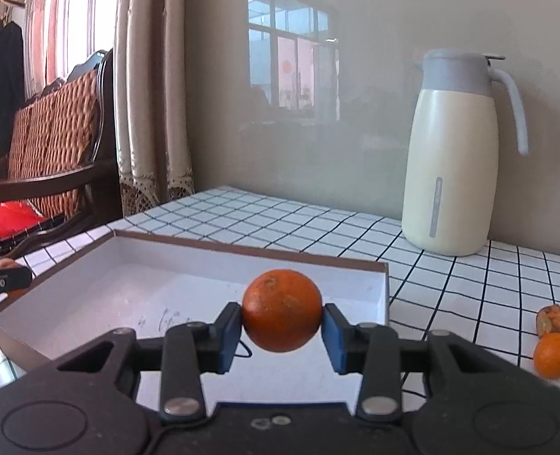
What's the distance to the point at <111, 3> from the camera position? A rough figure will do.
I'd say 108 centimetres.
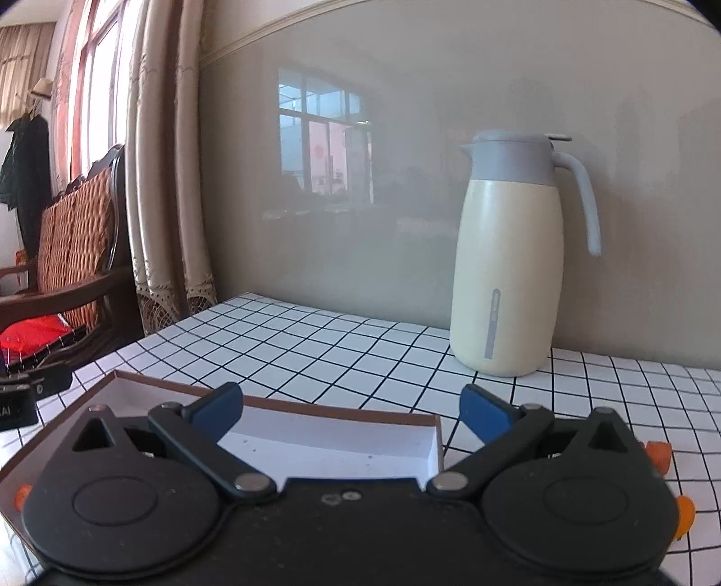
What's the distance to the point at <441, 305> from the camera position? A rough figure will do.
I'd say 50 centimetres.
